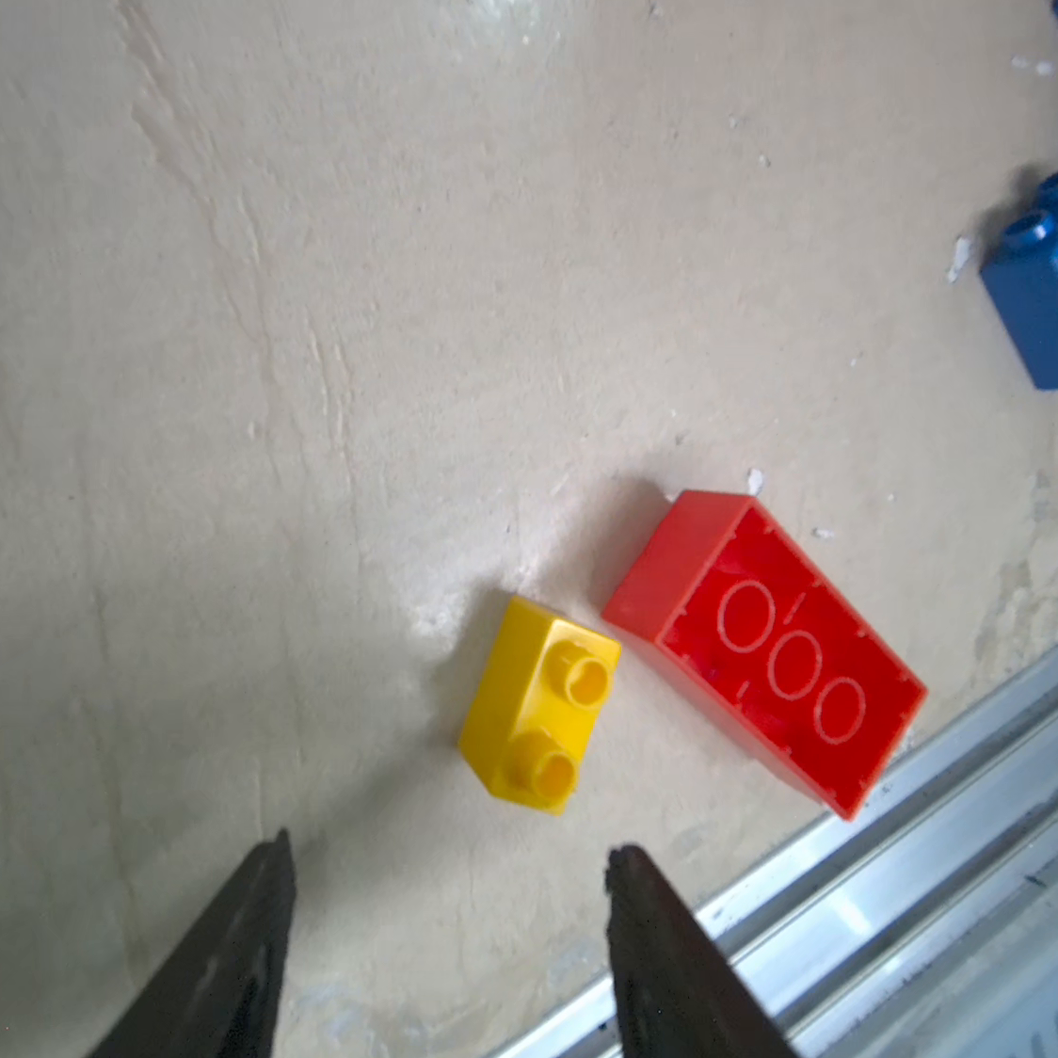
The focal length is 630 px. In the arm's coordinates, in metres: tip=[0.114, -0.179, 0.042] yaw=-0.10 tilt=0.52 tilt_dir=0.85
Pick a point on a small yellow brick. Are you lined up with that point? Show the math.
Small yellow brick: pixel (538, 704)
Where the gripper would land: (415, 796)
Error right in the picture ≈ 0.018 m
Error up in the picture ≈ 0.020 m
Picture right, in the arm's axes = (cos(yaw), sin(yaw)) = (cos(-0.10), sin(-0.10)) = (0.995, -0.100)
Picture up, in the arm's axes = (-sin(yaw), cos(yaw)) = (0.100, 0.995)
Move = error right × picture right + error up × picture up = 0.018 × (0.995, -0.100) + 0.020 × (0.100, 0.995) = (0.020, 0.018) m
Target = tip + move = (0.114, -0.179) + (0.020, 0.018) = (0.134, -0.161) m
Length of the move = √(0.020² + 0.018²) = 0.027 m
Lined up (within 0.02 m)? 0.027 ≥ 0.02, so no
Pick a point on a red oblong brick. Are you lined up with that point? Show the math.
Red oblong brick: pixel (769, 650)
Where the gripper would land: (415, 796)
Error right in the picture ≈ 0.065 m
Error up in the picture ≈ 0.027 m
Picture right, in the arm's axes = (cos(yaw), sin(yaw)) = (cos(-0.10), sin(-0.10)) = (0.995, -0.100)
Picture up, in the arm's axes = (-sin(yaw), cos(yaw)) = (0.100, 0.995)
Move = error right × picture right + error up × picture up = 0.065 × (0.995, -0.100) + 0.027 × (0.100, 0.995) = (0.067, 0.020) m
Target = tip + move = (0.114, -0.179) + (0.067, 0.020) = (0.181, -0.159) m
Length of the move = √(0.067² + 0.020²) = 0.070 m
Lined up (within 0.02 m)? 0.070 ≥ 0.02, so no
